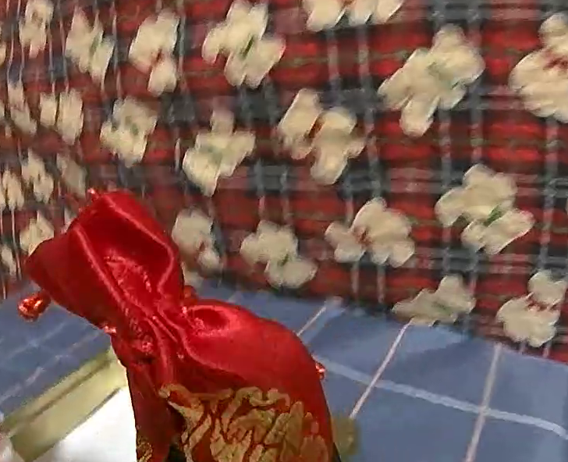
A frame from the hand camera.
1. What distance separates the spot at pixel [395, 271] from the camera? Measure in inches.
The depth is 16.4 inches.
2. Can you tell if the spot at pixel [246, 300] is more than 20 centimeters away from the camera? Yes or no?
Yes
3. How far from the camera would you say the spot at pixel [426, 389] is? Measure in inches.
About 13.5 inches from the camera.
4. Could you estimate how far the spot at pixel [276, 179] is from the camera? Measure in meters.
Its depth is about 0.427 meters.
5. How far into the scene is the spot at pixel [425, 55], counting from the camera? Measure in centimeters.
33.1 centimeters from the camera.
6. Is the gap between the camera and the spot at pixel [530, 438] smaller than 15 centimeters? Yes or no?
No
